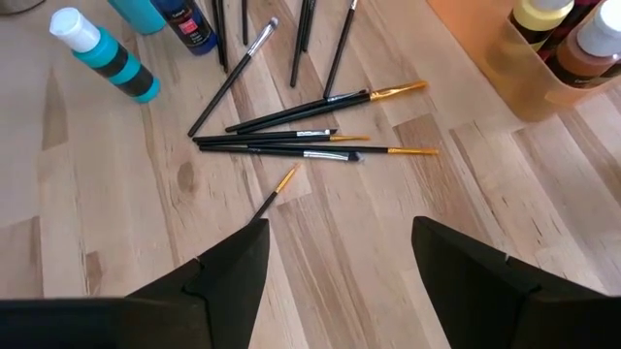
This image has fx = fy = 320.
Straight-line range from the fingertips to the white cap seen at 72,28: 27.3 cm.
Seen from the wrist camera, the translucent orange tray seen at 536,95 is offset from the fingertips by 15.5 cm to the right.
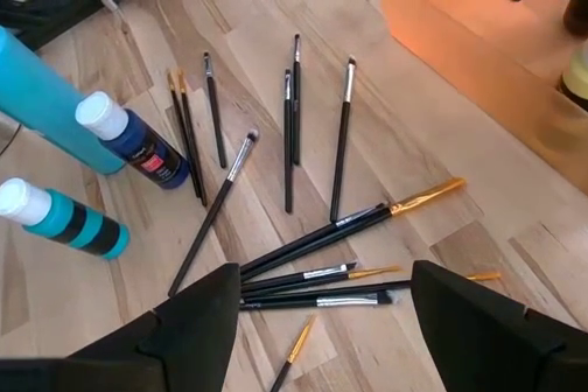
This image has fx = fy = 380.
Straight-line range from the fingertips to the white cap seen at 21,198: 23.3 cm.
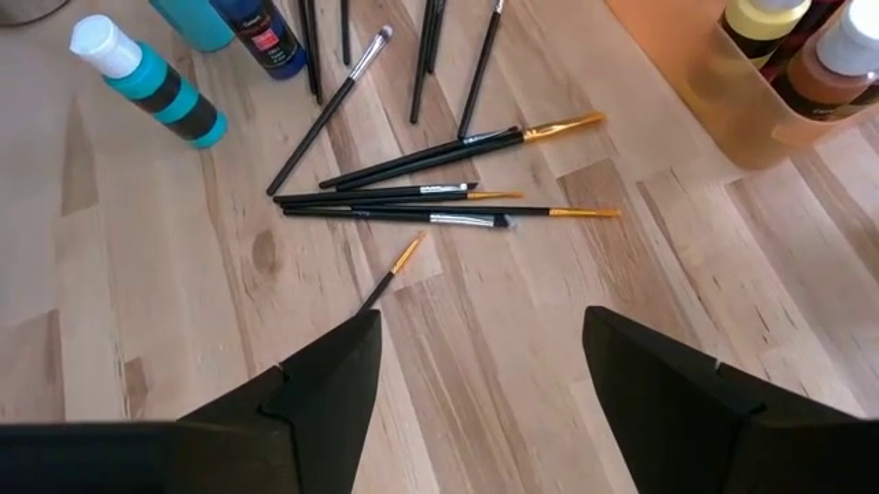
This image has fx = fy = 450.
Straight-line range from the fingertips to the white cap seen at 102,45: 27.3 cm.
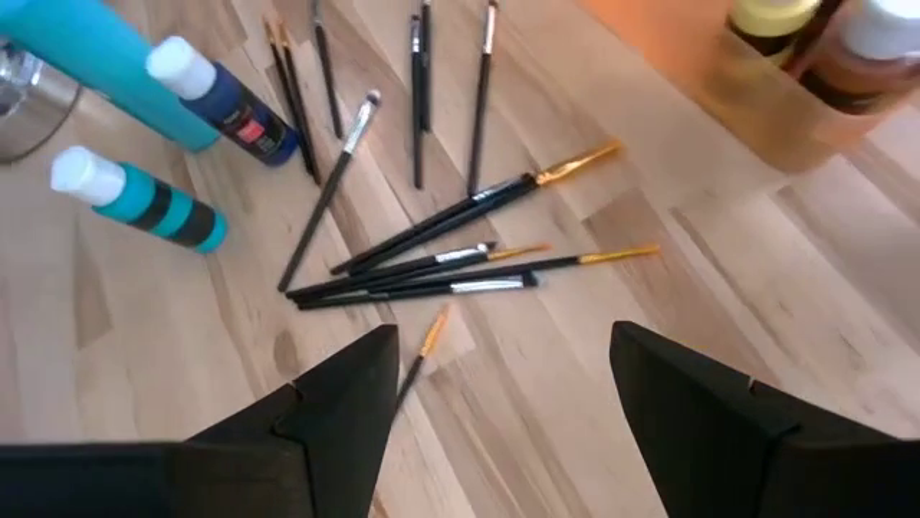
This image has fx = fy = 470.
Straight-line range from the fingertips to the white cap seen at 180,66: 25.1 cm.
